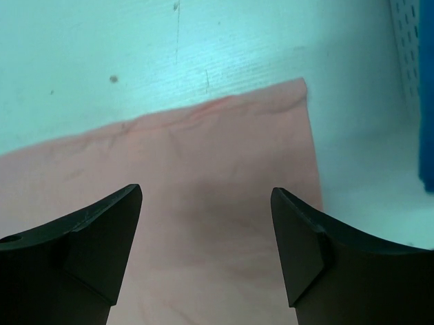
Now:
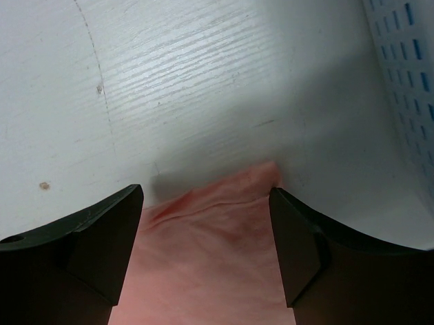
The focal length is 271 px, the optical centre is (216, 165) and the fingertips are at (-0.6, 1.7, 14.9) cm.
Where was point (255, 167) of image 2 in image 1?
[287, 83]
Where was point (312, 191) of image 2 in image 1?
[330, 109]
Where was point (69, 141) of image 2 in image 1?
[142, 44]
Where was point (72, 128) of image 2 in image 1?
[147, 34]
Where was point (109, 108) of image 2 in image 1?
[180, 22]
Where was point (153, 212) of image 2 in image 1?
[197, 110]
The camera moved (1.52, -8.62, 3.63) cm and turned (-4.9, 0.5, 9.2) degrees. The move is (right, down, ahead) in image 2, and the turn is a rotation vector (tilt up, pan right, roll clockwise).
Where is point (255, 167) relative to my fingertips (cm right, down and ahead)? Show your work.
In image 1: (287, 83)
Lens distortion: small
Corrected for the turn = (287, 83) rotated by (4.9, -0.5, -9.2) degrees = (270, 47)
Parallax in y = 47 - 167 = -120 px
Pixels from centre = 47 - 165 = -118 px
Depth = (focal length * move down - pixels from centre * move ahead) / parallax = (271 * (-8.62) - (-118) * 3.63) / (-120) = (-2336.02 - (-428.34)) / (-120) = -1907.68 / (-120) = 15.9 cm
Right of the camera = (x - centre x) * depth / focal length = (255 - 216) * 15.9 / 271 = 2.3 cm
Down from the camera = (y - centre y) * depth / focal length = (167 - 165) * 15.9 / 271 = 0.1 cm
From the fingertips = (right, down, depth) - fingertips = (2.3, 0.1, 15.9) - (-0.6, 1.7, 14.9) = (2.9, -1.6, 1.0) cm
Between the fingers? no
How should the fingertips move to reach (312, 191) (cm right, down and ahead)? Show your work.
In image 1: (330, 109)
Lens distortion: small
Corrected for the turn = (330, 109) rotated by (4.9, -0.5, -9.2) degrees = (317, 67)
Parallax in y = 67 - 191 = -124 px
Pixels from centre = 67 - 165 = -98 px
Depth = (focal length * move down - pixels from centre * move ahead) / parallax = (271 * (-8.62) - (-98) * 3.63) / (-124) = (-2336.02 - (-355.74)) / (-124) = -1980.28 / (-124) = 16.0 cm
Right of the camera = (x - centre x) * depth / focal length = (312 - 216) * 16.0 / 271 = 5.7 cm
Down from the camera = (y - centre y) * depth / focal length = (191 - 165) * 16.0 / 271 = 1.5 cm
From the fingertips = (right, down, depth) - fingertips = (5.7, 1.5, 16.0) - (-0.6, 1.7, 14.9) = (6.3, -0.2, 1.1) cm
Between the fingers? no
